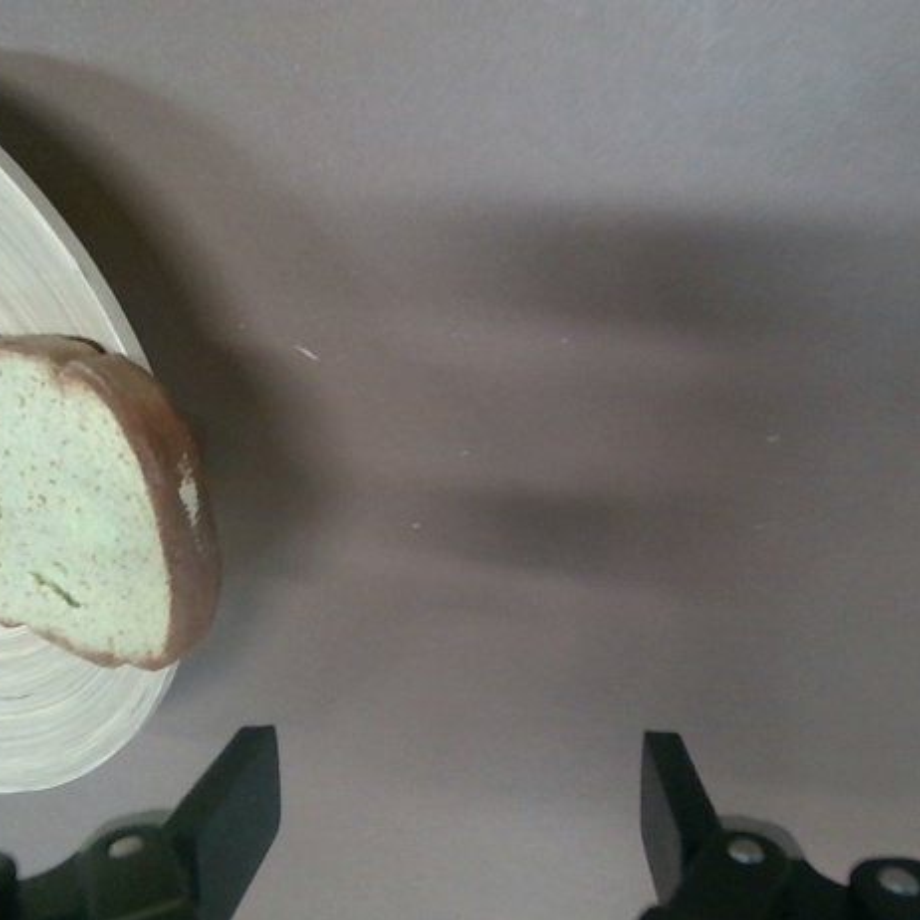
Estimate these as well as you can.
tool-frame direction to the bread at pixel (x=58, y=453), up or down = up
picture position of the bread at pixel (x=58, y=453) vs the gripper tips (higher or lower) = higher
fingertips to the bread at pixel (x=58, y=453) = 199 mm
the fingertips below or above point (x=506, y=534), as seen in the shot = below
